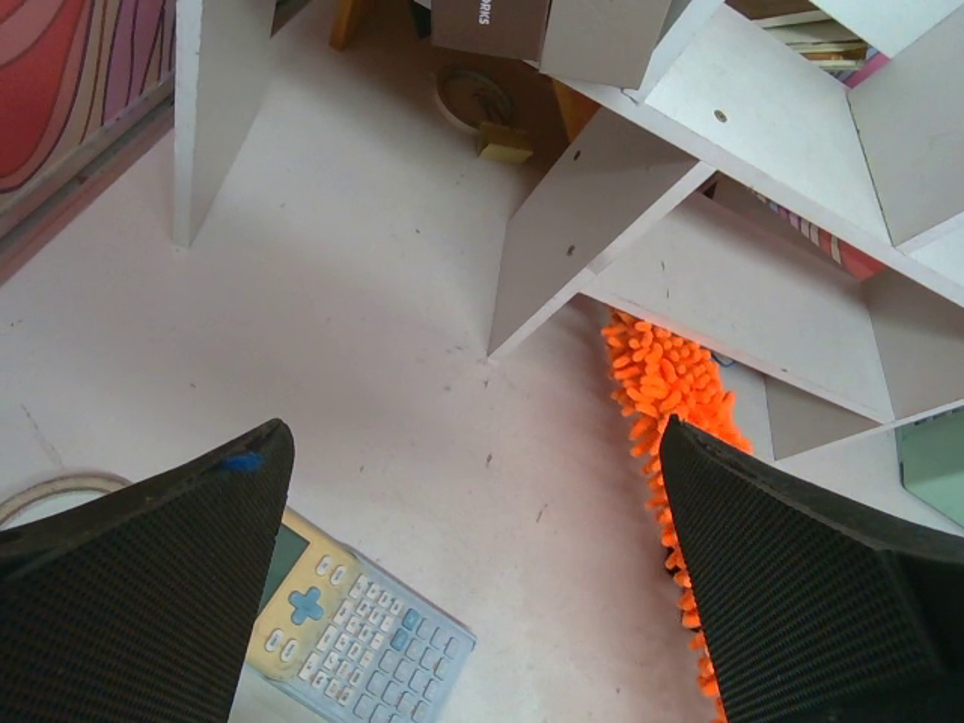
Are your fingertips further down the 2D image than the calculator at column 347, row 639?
No.
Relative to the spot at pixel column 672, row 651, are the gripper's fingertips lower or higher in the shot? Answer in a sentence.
The gripper's fingertips are higher in the shot.
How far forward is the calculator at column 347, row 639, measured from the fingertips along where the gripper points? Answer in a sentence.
Ignoring sideways offset, the calculator at column 347, row 639 is ahead of the fingertips along the gripper's axis by 0.011 meters.
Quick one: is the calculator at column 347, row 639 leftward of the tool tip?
Yes.
